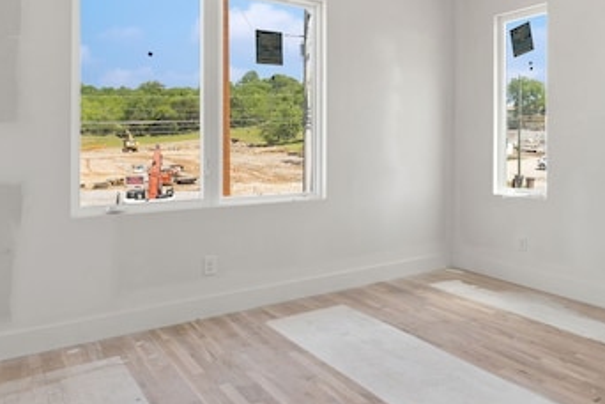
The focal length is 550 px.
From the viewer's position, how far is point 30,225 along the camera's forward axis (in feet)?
11.5

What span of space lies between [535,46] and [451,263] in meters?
2.18

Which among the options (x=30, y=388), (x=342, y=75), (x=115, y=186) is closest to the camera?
(x=30, y=388)

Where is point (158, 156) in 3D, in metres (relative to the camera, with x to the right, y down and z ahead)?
(-0.95, -0.32, 3.93)

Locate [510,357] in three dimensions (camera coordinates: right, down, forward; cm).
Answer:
(120, 89, 314)

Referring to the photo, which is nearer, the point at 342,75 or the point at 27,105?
the point at 27,105

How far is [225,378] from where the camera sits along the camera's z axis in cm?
309

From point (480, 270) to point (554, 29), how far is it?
2239 millimetres

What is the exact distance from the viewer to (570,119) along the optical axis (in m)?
4.05

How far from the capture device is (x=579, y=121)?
13.1 feet

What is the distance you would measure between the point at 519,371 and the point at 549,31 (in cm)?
272

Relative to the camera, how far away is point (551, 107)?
420 cm

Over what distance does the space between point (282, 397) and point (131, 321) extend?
1.40 metres

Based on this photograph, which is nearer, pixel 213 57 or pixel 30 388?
pixel 30 388

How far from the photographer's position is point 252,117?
4.29 m

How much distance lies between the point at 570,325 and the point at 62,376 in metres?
3.03

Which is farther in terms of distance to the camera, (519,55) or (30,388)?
(519,55)

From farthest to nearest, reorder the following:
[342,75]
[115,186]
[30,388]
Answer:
[342,75]
[115,186]
[30,388]

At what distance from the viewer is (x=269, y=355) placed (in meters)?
3.37

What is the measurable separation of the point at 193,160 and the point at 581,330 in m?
2.86

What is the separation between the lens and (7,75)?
3.36m

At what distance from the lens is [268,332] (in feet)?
12.3

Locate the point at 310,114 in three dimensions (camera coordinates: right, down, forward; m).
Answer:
(0.08, -0.73, 4.55)
